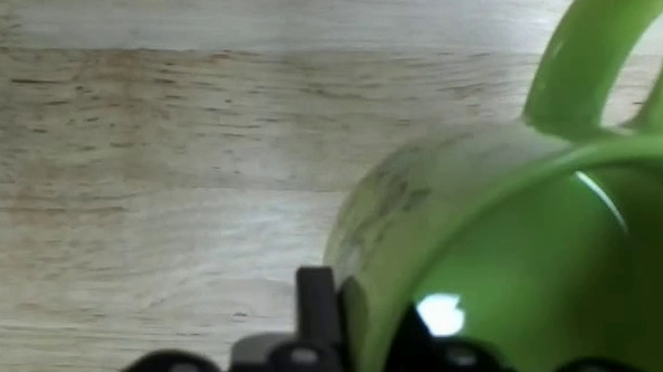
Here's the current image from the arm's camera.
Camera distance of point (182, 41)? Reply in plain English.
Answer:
The depth of point (182, 41) is 298 mm.
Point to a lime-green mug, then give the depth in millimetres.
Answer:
(653, 249), 198 mm
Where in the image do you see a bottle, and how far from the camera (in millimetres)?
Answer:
I'd need a view that shows the bottle, and this one doesn't.
